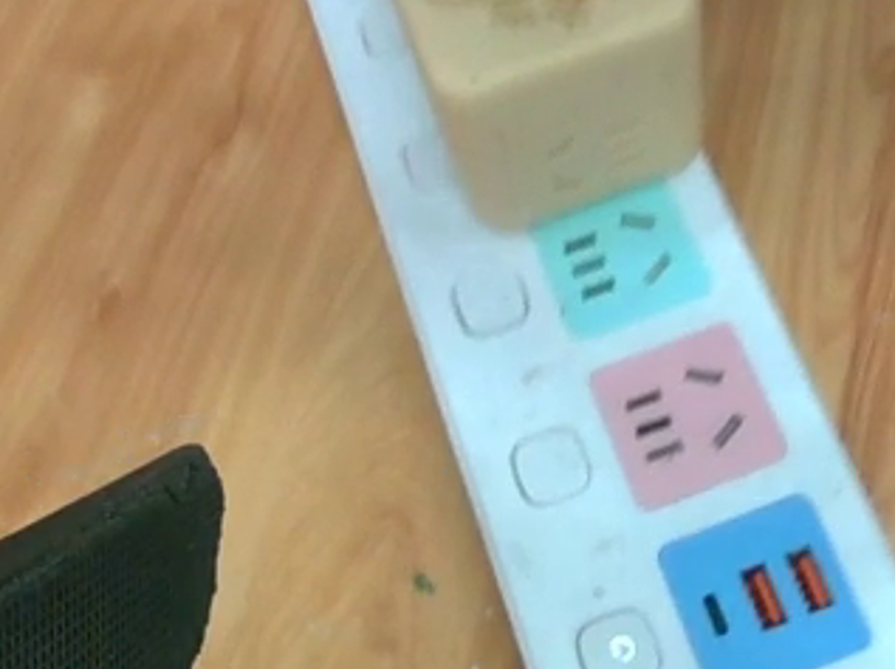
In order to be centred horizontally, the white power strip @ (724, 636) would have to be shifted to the left.
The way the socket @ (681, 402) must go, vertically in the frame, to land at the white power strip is down.
